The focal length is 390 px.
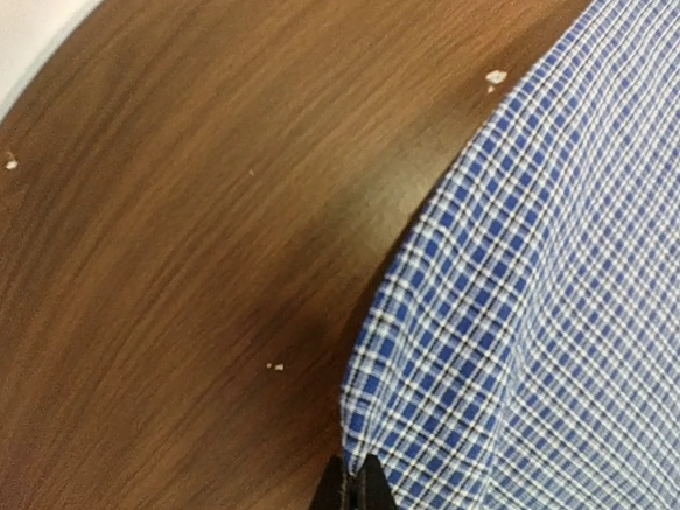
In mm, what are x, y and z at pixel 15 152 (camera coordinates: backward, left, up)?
(-139, 155, 50)

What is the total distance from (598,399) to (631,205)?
0.235 feet

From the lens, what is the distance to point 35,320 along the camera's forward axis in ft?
0.426

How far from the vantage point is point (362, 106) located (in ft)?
0.422

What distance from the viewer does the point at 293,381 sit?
12.1cm

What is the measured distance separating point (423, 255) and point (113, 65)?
5.94 inches

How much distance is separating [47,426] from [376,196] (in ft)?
0.542

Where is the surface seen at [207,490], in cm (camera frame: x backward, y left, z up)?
(-11.9, 4.9, -8.5)

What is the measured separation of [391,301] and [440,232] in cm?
2.6

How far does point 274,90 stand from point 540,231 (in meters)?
0.103

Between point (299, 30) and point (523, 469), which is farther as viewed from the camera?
point (299, 30)

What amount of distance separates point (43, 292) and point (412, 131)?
15.8cm

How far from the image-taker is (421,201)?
0.407ft

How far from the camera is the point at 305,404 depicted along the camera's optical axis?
0.120 metres

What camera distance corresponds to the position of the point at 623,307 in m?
0.113

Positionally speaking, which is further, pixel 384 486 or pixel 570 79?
pixel 570 79

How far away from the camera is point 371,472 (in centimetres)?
7.9

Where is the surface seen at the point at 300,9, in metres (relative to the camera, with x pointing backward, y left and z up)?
(-0.135, 0.016, 0.097)

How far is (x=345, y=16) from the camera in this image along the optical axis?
0.133 meters

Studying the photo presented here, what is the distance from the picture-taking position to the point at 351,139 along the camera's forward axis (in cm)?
12.8
